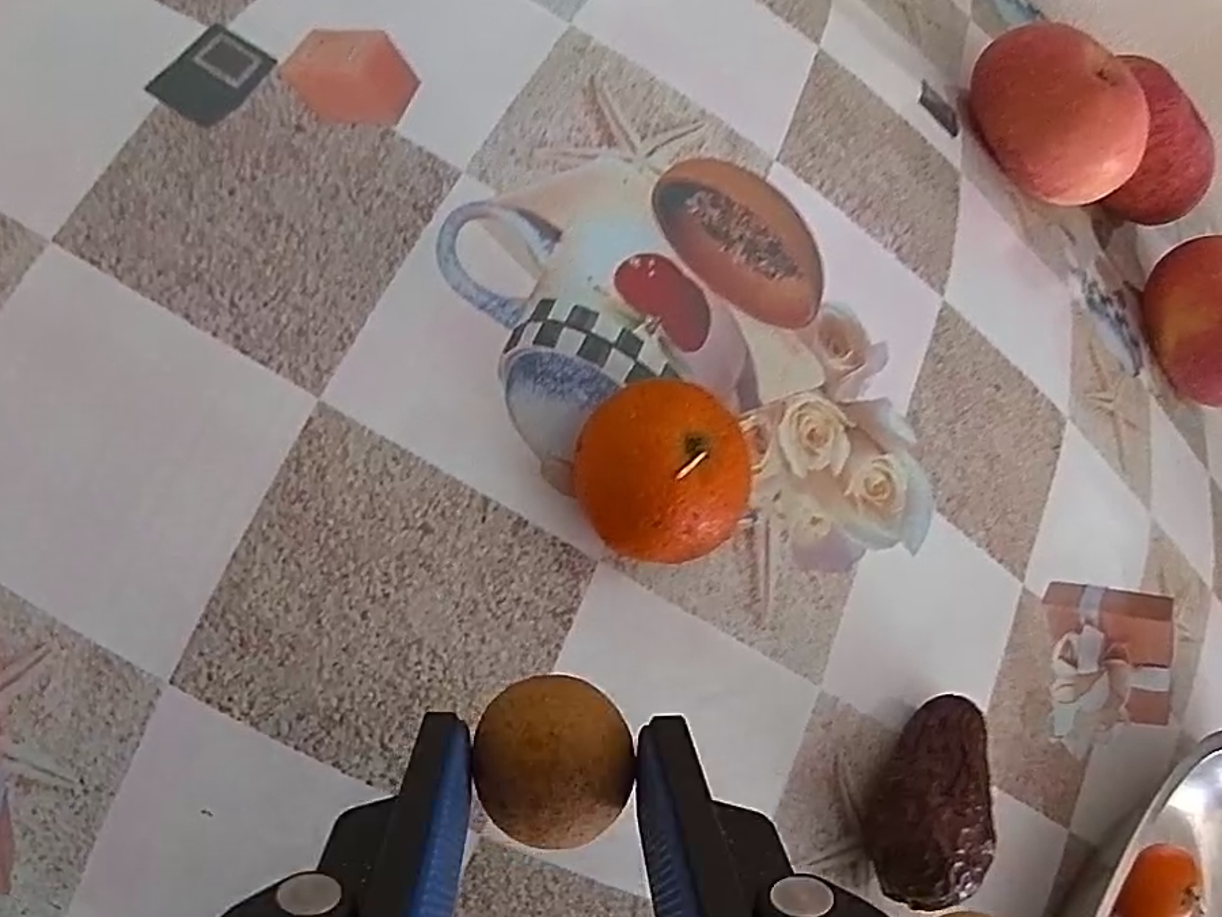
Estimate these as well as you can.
Relative to the small round brown fruit @ (551, 761), the dark wrinkled avocado @ (938, 819) is on the right in the image.
Measured against the dark wrinkled avocado @ (938, 819), the orange @ (663, 469) falls to the left in the image.
toward the dark wrinkled avocado @ (938, 819), the camera-relative depth direction for the small round brown fruit @ (551, 761): farther
Sliding the orange @ (663, 469) over to the dark wrinkled avocado @ (938, 819) would move it in the image in this vertical direction: down.
Looking at the image, the small round brown fruit @ (551, 761) is positioned relative to the orange @ (663, 469) in this vertical direction: down.
